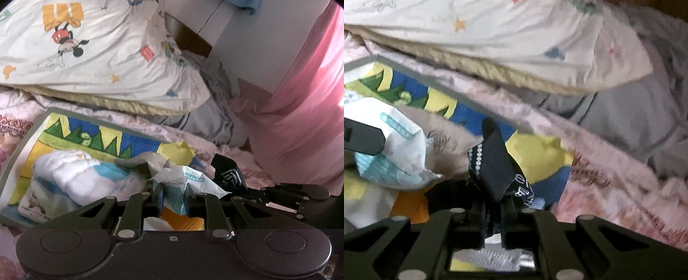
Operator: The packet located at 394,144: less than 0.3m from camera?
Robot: Yes
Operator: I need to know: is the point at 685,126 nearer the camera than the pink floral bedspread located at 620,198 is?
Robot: No
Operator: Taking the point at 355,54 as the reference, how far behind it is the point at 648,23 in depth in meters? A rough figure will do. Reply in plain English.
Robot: Around 0.31m deeper.
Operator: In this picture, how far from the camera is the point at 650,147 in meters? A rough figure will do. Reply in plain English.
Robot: 0.46m or so.
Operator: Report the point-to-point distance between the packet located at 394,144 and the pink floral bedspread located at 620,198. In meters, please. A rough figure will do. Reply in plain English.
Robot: About 0.34m, straight-line.
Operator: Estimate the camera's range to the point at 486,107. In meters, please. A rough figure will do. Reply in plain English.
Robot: About 0.41m.
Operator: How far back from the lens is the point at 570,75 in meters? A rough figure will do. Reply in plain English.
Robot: Roughly 0.41m from the viewpoint.
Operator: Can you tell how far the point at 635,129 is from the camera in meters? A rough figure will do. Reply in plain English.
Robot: Somewhere near 0.45m.
